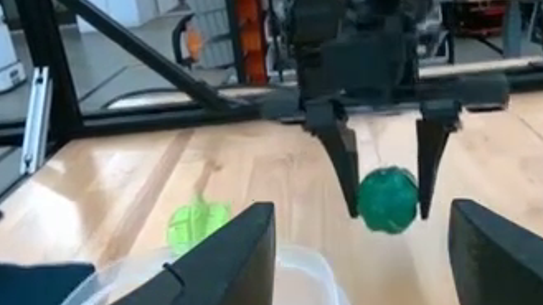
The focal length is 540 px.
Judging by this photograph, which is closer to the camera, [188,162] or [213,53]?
[188,162]

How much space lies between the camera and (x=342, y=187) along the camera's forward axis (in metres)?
0.403

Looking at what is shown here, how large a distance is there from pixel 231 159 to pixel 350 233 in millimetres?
222

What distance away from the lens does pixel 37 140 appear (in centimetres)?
69.2

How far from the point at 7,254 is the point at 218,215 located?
0.658 feet

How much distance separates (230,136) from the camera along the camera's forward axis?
70.1 cm

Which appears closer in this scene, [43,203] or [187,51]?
[43,203]

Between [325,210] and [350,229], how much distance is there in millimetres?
44

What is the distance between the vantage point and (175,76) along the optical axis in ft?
2.414

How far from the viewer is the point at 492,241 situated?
8.2 cm

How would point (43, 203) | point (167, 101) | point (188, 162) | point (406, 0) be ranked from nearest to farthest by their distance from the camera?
1. point (406, 0)
2. point (43, 203)
3. point (188, 162)
4. point (167, 101)

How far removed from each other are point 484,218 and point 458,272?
1.3 cm

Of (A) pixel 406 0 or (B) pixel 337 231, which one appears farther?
(B) pixel 337 231

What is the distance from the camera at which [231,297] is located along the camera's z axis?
7.1 centimetres

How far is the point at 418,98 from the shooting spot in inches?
14.74

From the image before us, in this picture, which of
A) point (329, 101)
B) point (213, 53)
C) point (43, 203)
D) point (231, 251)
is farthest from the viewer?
point (213, 53)

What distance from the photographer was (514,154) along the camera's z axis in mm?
535

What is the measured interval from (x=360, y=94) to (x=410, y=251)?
5.12 inches

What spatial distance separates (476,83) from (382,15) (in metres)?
0.081

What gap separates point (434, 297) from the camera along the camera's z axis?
355 mm

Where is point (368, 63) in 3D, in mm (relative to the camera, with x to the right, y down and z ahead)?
(63, -58, 340)

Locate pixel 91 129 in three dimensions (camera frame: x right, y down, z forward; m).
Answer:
(-0.250, -0.033, 0.765)

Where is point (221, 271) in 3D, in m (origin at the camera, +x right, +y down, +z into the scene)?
(-0.007, 0.016, 0.074)
